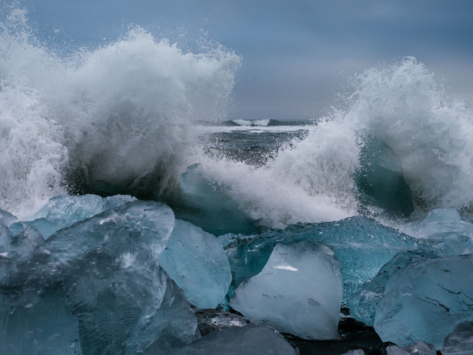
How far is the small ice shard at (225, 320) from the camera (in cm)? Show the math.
Opposite edges: (200, 333), (250, 321)
Real span ≈ 18.7 cm
Apparent span = √((250 - 200)² + (333 - 321)²) = 51 px
Focal length ≈ 460 px
Distance from the camera = focal length · real span / apparent span = 460 · 18.7 / 51 = 168.7 cm
